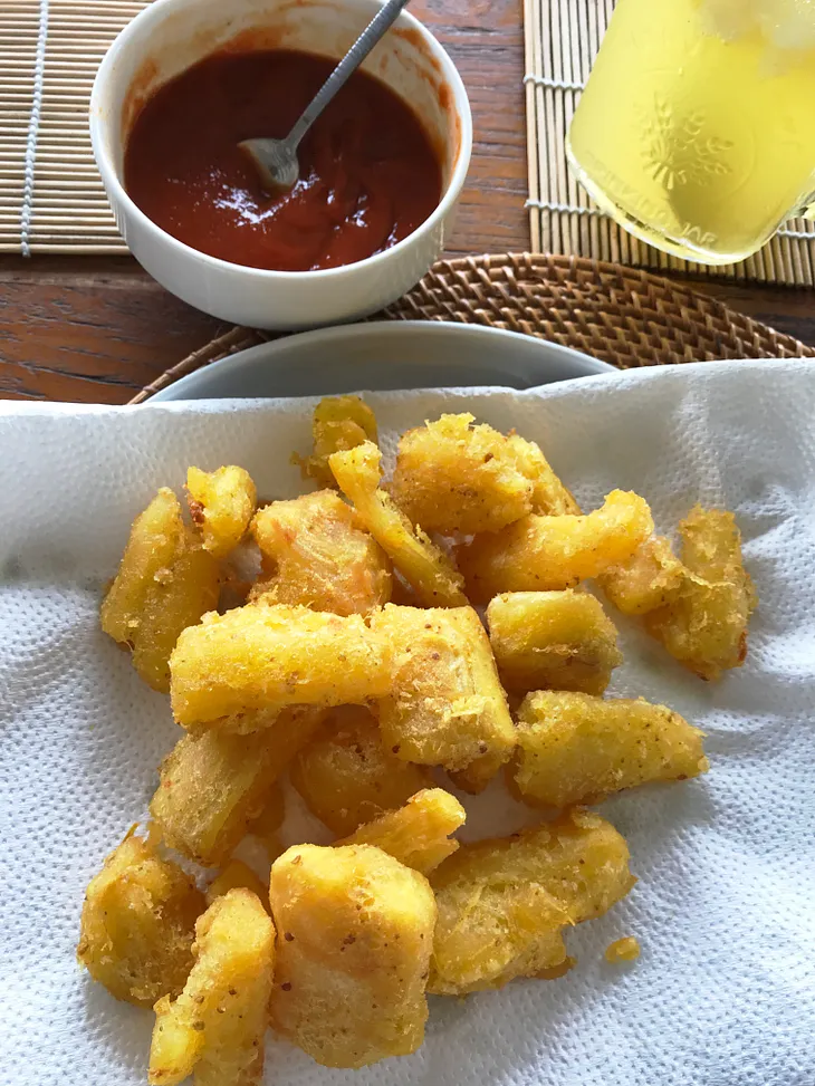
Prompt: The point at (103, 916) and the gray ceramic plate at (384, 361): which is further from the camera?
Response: the gray ceramic plate at (384, 361)

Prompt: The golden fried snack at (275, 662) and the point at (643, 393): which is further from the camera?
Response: the point at (643, 393)

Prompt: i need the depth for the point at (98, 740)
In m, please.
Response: ~0.522 metres

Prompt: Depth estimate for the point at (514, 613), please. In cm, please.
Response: ~50.6 centimetres

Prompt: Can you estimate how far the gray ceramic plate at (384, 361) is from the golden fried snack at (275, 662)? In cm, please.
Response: ~14.7 centimetres

